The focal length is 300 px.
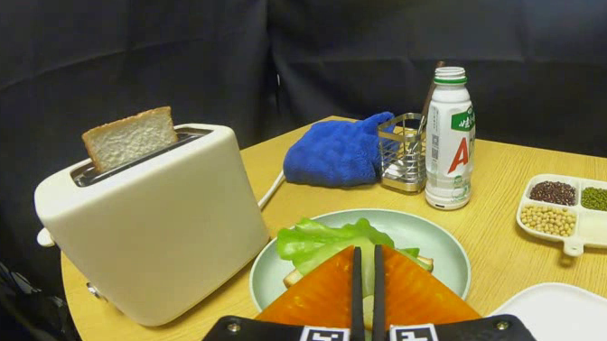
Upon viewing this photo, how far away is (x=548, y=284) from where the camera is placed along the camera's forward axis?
18.0cm

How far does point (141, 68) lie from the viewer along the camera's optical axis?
2.540 feet

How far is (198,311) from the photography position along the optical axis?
270 millimetres

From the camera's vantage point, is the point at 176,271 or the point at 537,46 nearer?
the point at 176,271

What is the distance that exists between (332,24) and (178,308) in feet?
2.79

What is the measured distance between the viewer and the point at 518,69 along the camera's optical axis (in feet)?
1.49

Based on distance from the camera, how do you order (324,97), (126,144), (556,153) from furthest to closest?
(324,97) → (556,153) → (126,144)

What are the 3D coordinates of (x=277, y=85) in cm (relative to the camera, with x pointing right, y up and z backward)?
(-10.7, 36.5, -108.1)

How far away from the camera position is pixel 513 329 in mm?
55

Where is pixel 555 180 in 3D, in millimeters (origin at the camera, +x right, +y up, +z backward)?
(353, -32, -312)

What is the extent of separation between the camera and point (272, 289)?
0.897ft

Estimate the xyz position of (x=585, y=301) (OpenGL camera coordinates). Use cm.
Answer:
(22.7, -15.1, -14.2)

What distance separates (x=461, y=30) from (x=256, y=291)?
26.22 inches

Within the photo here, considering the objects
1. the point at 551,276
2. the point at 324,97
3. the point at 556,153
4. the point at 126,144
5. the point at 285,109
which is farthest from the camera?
the point at 285,109

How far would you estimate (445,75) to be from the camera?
284 millimetres

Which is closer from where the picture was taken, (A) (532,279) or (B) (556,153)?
(A) (532,279)

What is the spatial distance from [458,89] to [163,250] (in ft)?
1.17

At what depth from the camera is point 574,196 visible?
0.868 ft

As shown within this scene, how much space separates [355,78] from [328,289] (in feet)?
2.56

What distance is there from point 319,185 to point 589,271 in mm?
419

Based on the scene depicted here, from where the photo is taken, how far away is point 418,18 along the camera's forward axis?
22.50 inches

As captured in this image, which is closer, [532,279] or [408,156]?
[532,279]

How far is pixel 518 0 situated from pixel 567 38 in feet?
0.46
